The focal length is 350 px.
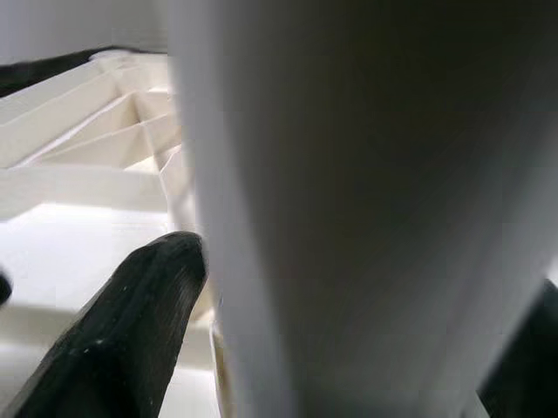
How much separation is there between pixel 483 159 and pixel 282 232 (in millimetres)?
40

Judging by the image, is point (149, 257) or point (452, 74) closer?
point (452, 74)

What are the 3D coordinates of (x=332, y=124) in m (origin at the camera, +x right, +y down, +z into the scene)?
(0.009, -0.014, 0.060)

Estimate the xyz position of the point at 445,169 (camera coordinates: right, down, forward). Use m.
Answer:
(0.028, -0.006, 0.059)

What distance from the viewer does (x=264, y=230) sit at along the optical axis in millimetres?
80

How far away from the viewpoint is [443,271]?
0.234ft

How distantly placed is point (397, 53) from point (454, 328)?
0.056m

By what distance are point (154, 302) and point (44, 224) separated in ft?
0.668

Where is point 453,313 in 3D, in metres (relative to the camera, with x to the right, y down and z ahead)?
(0.036, 0.022, 0.072)

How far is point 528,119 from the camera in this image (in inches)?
2.55

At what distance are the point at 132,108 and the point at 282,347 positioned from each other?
1.236 feet

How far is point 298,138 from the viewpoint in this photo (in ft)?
0.217

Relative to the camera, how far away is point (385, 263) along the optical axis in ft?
0.213

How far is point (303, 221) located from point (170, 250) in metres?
0.041

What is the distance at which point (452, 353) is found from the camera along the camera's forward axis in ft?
0.237

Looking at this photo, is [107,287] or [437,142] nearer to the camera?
[437,142]

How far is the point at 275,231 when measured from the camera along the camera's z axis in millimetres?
74

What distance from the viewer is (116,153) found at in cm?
29.7

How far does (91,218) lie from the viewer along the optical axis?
0.771 feet

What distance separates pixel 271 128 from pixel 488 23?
0.140 feet

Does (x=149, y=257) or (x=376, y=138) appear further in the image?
(x=149, y=257)
